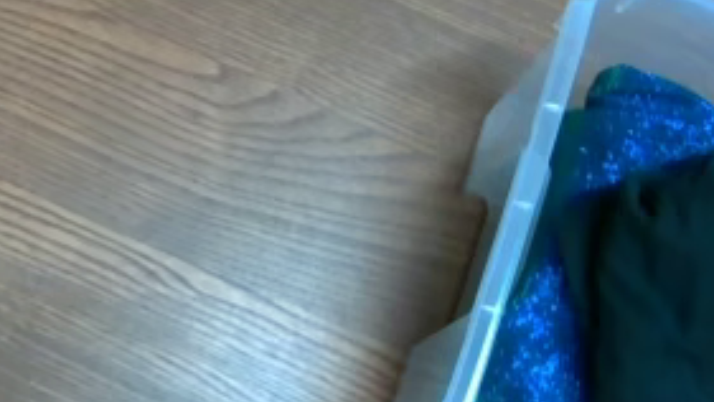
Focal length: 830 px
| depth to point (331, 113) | 518 mm. |
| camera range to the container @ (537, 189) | 392 mm. |
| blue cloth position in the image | (537, 393) |
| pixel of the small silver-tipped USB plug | No small silver-tipped USB plug in this image. |
